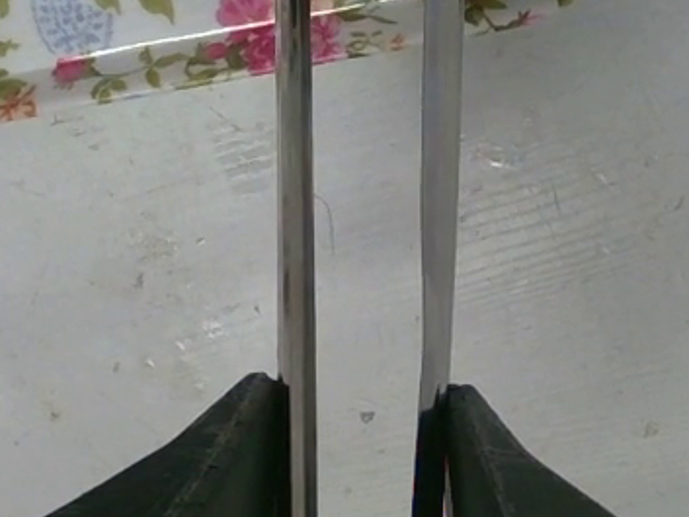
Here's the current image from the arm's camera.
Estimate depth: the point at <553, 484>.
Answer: Its depth is about 94 mm.
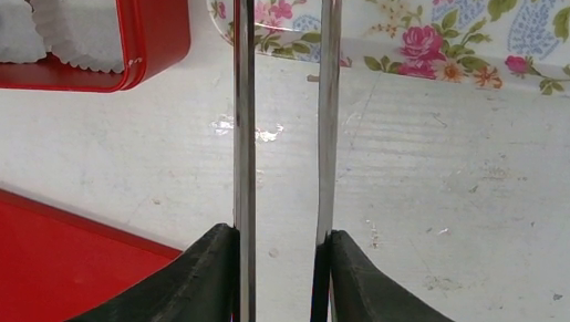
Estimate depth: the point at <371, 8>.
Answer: Its depth is about 224 mm.
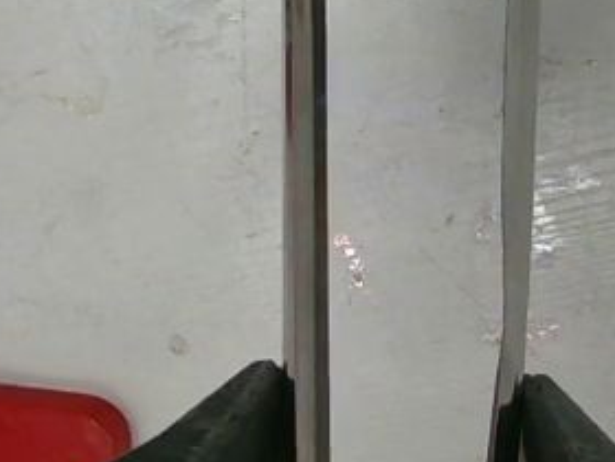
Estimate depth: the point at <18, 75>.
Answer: Its depth is about 275 mm.
